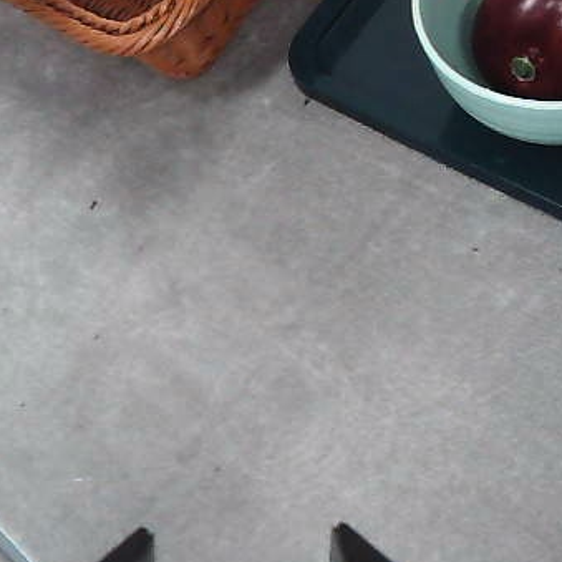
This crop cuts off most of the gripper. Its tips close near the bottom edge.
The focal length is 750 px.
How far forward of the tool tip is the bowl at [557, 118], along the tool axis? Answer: 7in.
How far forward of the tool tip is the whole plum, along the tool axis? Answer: 8in.
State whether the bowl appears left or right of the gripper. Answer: Right.
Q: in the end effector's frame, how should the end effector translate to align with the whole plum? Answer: 5in right, 4in up.
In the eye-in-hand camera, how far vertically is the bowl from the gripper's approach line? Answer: 2in up.
